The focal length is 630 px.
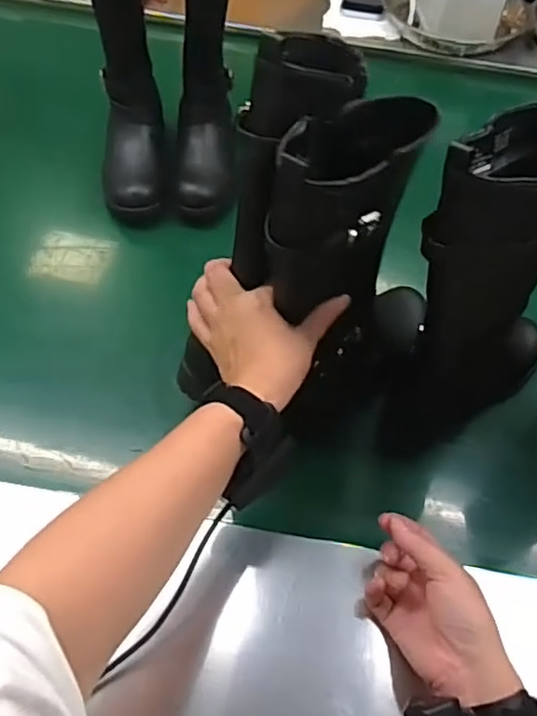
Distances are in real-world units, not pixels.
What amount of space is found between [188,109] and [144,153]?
78 millimetres

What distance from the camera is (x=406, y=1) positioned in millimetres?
1071

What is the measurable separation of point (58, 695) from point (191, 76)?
0.683m

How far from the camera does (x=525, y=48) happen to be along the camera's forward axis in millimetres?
1073

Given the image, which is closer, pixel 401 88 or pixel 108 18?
pixel 108 18

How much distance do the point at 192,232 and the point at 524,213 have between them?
504 millimetres

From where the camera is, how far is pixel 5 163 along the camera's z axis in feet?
6.403

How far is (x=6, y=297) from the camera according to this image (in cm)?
214.2

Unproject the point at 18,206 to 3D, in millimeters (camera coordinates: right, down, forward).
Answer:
(-767, -467, 2041)

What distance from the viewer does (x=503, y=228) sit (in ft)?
1.326

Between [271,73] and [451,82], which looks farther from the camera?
[451,82]

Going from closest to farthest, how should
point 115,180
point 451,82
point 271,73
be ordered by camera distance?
point 271,73
point 115,180
point 451,82

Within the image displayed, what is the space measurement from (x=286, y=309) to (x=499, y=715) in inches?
12.27

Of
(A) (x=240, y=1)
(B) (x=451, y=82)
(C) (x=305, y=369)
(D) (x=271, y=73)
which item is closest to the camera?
(D) (x=271, y=73)

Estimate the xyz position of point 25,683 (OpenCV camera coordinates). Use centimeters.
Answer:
(-11.1, 15.1, 29.9)

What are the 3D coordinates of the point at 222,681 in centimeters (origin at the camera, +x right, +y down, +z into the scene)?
(-9.7, 70.8, 138.1)

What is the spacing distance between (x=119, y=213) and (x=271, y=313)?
15.39 inches

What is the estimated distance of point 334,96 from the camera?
436 millimetres

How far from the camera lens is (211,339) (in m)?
0.523

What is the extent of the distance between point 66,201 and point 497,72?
1.472 metres

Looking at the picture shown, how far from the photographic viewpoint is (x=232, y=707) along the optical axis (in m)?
1.367

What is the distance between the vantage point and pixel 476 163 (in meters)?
0.444
